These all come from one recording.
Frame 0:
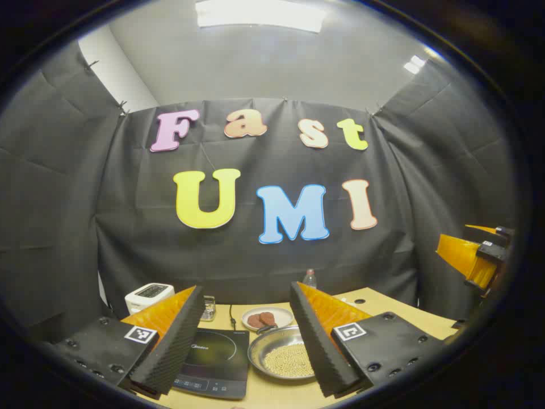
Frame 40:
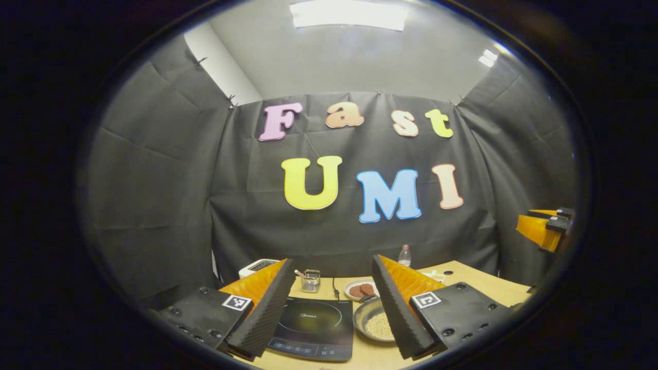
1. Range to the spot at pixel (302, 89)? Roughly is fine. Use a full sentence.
Relative to the camera, the spot at pixel (302, 89) sits at a depth of 231 cm.
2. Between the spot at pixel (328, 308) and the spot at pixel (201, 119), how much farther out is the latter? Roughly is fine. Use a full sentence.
The depth of the spot at pixel (201, 119) minus the depth of the spot at pixel (328, 308) comes out to 35 cm.
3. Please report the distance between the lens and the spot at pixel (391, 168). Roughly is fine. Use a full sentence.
From the lens, the spot at pixel (391, 168) is about 96 cm away.
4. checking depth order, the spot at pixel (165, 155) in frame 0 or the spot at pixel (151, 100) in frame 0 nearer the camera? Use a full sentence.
Depth-wise, of the spot at pixel (165, 155) in frame 0 and the spot at pixel (151, 100) in frame 0, the nearer is the spot at pixel (165, 155) in frame 0.
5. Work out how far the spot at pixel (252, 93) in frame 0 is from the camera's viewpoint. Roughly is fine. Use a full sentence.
The distance between the lens and the spot at pixel (252, 93) in frame 0 is 225 cm.
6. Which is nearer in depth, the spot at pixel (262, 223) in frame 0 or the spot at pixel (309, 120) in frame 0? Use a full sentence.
Of the spot at pixel (262, 223) in frame 0 and the spot at pixel (309, 120) in frame 0, the camera is closer to the spot at pixel (262, 223) in frame 0.
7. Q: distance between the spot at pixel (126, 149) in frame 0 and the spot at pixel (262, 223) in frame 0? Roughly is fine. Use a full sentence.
In the real scene, the spot at pixel (126, 149) in frame 0 and the spot at pixel (262, 223) in frame 0 are separated by 102 cm, point to point.
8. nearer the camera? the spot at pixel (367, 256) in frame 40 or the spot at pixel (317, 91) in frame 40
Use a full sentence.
Out of the spot at pixel (367, 256) in frame 40 and the spot at pixel (317, 91) in frame 40, closest to the camera is the spot at pixel (367, 256) in frame 40.
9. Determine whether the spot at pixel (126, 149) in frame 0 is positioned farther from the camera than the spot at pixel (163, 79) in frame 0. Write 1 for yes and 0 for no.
0
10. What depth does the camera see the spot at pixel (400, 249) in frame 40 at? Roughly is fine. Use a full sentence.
The depth of the spot at pixel (400, 249) in frame 40 is 82 cm.
